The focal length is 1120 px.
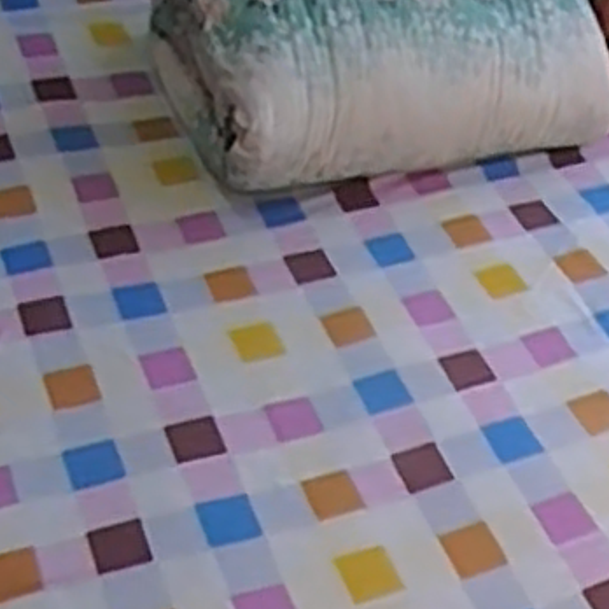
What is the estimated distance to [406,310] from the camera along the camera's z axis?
126.2 centimetres

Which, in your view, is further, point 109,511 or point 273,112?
point 273,112

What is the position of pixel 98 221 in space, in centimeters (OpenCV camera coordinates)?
(-24.0, -9.7, 132.0)

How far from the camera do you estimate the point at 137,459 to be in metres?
1.11

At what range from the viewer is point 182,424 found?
114.0 cm

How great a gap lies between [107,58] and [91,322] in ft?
1.41

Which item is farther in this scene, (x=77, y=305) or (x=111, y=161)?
(x=111, y=161)

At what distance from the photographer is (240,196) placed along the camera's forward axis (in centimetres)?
135.8

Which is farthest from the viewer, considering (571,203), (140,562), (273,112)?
(571,203)

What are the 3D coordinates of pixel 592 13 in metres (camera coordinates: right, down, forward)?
(0.373, -0.377, 1.434)

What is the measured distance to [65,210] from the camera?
1324 millimetres

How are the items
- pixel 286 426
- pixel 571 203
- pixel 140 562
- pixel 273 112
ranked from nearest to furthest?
pixel 140 562
pixel 286 426
pixel 273 112
pixel 571 203

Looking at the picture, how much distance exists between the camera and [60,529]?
1045mm

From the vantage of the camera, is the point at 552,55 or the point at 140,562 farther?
the point at 552,55

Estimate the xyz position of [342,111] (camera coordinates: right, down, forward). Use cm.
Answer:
(4.4, -22.4, 129.6)

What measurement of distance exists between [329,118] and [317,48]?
3.21 inches

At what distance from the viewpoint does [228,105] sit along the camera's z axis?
1.36 meters

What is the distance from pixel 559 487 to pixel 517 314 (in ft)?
0.78

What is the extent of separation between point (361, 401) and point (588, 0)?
2.098 ft

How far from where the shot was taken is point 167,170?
1.38 meters

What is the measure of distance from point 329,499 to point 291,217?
1.309ft

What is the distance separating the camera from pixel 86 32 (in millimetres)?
1484

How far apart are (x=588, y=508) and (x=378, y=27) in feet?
1.99
